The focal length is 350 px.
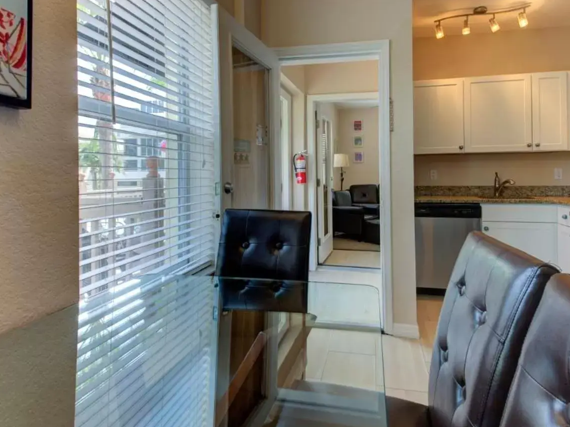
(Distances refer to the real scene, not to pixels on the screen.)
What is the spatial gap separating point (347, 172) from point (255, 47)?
17.5 feet

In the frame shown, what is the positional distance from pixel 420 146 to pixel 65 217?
3.28 metres

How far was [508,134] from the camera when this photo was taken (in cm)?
328

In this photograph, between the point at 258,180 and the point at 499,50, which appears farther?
the point at 499,50

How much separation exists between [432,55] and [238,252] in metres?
3.28

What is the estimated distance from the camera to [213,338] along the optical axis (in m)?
1.44

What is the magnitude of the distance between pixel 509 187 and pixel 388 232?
1.97 meters

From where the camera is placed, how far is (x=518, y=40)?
3.38 metres

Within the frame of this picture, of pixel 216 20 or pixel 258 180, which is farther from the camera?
pixel 258 180

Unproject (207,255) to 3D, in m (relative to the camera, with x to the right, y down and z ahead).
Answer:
(-0.42, 0.21, 1.99)

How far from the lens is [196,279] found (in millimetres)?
1793

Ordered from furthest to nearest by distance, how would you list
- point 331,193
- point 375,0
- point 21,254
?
point 331,193 > point 375,0 > point 21,254

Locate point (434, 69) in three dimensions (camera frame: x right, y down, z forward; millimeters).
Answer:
(1698, -1641, 3638)

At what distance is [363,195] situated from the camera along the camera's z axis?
257 inches

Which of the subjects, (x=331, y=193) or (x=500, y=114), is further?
(x=331, y=193)

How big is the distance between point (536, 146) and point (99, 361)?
3858 millimetres

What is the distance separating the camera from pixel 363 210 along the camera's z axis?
594 cm

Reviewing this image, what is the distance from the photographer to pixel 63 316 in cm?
114

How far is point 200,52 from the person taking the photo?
1845 mm

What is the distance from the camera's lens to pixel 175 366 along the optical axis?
1251 mm

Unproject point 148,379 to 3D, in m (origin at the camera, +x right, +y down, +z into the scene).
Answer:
(-0.41, 0.49, 1.16)

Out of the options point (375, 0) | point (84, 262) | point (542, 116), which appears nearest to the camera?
point (84, 262)

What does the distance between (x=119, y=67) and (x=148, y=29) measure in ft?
0.92
